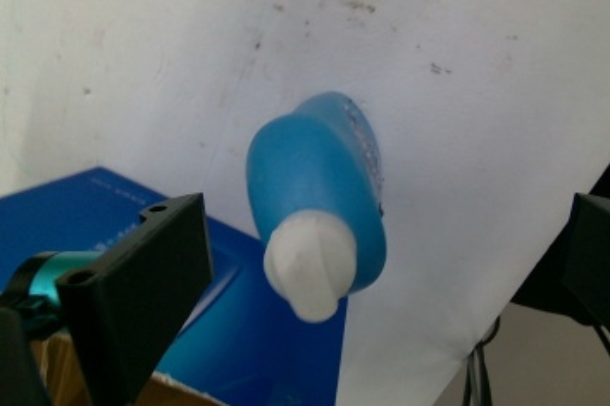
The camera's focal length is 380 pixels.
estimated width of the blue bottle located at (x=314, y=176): 2.1 inches
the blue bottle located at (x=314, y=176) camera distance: 5.8 inches
